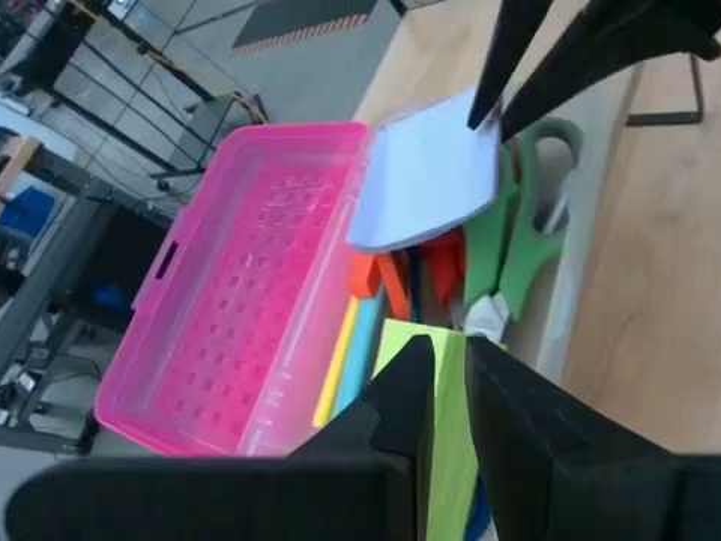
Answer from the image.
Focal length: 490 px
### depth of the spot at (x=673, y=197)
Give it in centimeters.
About 33 cm

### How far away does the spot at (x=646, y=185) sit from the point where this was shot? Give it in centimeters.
About 35 cm

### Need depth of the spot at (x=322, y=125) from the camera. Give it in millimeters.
About 326 mm

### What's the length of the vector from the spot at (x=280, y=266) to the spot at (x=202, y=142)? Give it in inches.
About 103 in

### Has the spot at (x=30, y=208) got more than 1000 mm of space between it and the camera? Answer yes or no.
Yes

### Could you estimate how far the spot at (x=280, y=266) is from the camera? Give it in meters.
About 0.32 m

